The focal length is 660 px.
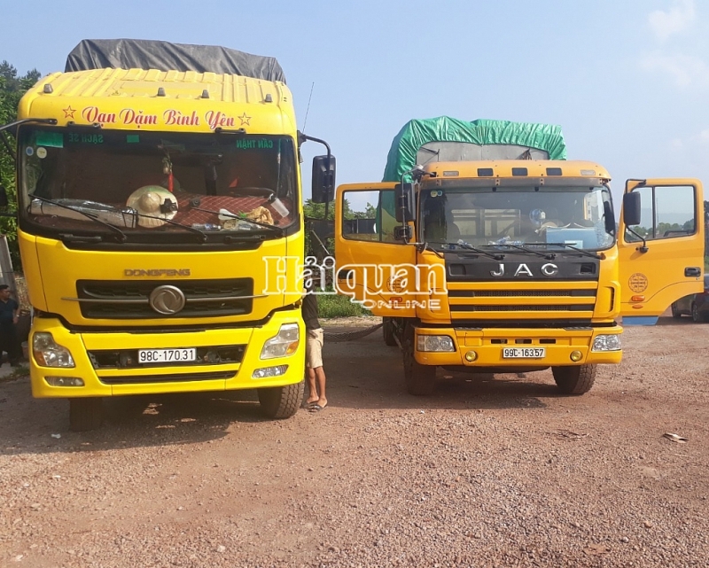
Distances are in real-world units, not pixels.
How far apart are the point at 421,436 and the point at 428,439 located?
117mm

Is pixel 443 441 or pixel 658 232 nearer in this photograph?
pixel 443 441

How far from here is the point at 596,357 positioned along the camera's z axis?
6.71 meters

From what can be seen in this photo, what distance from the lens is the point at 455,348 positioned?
673cm

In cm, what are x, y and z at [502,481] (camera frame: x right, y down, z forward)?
(103, 137, 461)

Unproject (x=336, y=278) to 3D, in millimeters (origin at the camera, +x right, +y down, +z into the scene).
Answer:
(-216, -63, 7879)

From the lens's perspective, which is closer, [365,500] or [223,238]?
[365,500]

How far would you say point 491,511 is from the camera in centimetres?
408

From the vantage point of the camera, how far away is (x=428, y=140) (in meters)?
8.66

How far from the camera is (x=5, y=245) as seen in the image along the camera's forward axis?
35.5 feet

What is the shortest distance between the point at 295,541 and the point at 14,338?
7.26 metres

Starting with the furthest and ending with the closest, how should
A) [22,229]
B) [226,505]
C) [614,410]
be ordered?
[614,410] > [22,229] > [226,505]

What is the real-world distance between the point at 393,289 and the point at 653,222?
2809mm

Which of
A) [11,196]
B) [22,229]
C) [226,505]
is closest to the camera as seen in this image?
[226,505]

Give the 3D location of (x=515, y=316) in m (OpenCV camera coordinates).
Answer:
(1.62, 0.33, 6.70)

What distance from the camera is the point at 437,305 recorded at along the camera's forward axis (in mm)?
6719

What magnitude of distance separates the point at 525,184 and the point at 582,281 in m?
1.16

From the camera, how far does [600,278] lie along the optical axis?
662 cm

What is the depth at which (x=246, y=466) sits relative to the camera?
197 inches

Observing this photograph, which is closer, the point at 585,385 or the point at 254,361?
the point at 254,361

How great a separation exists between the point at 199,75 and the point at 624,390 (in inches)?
231

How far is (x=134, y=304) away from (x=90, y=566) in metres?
2.24

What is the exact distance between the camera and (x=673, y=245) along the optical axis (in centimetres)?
697
